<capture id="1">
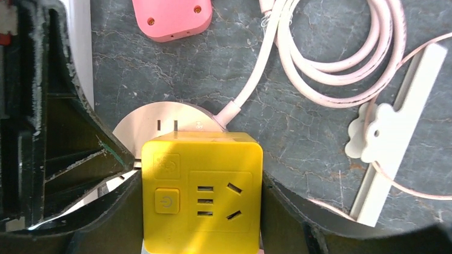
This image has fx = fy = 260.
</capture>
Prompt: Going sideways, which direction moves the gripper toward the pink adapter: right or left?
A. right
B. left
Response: B

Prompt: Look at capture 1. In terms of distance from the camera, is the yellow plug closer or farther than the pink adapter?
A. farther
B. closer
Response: B

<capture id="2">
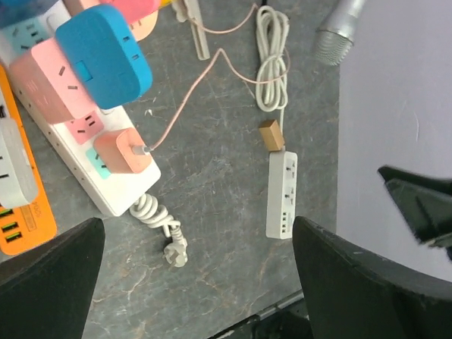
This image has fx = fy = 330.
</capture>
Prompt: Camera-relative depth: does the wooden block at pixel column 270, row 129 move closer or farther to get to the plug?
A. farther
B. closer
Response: B

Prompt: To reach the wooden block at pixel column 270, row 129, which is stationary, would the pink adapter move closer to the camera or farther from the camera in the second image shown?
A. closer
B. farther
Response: B

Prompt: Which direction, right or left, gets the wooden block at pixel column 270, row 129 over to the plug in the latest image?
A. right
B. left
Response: B

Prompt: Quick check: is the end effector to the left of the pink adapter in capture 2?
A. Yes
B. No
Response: B

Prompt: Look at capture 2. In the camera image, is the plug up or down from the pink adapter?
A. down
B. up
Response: A

